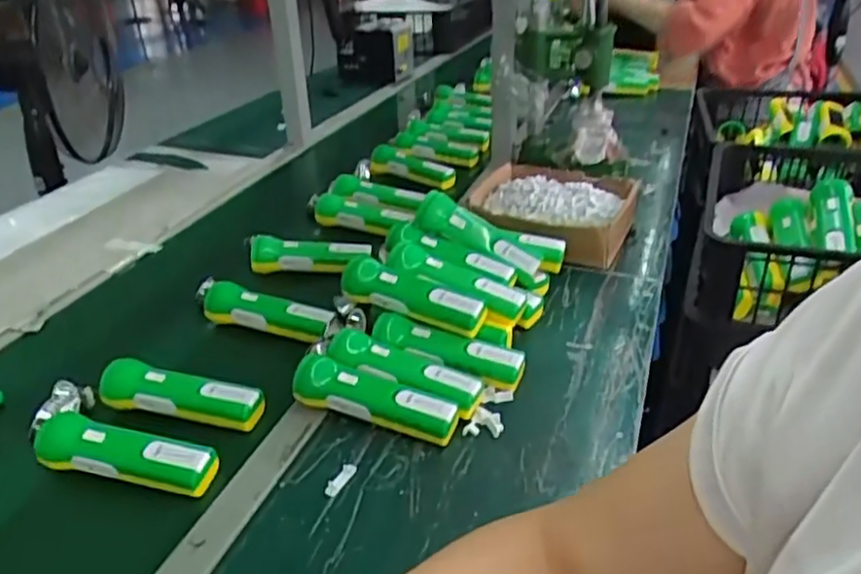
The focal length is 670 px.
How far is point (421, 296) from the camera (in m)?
0.72
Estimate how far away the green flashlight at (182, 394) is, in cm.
67.9
